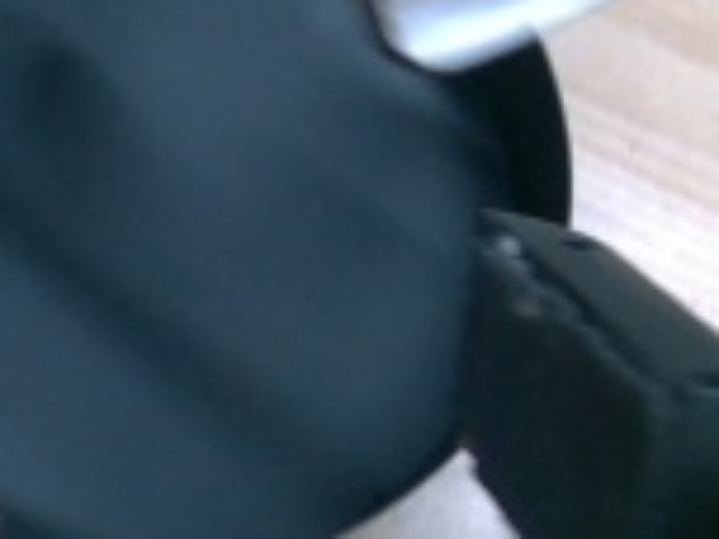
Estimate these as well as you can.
**what is distance of point (x=40, y=413) to the camera
A) 3.5 inches
B) 7.5 inches**
B)

**Estimate the true distance between point (x=664, y=144) and point (x=40, y=413).
A) 5.6 inches
B) 9.9 inches**
A)

**depth of point (x=664, y=144)
A) 17.3 inches
B) 9.2 inches**
B)

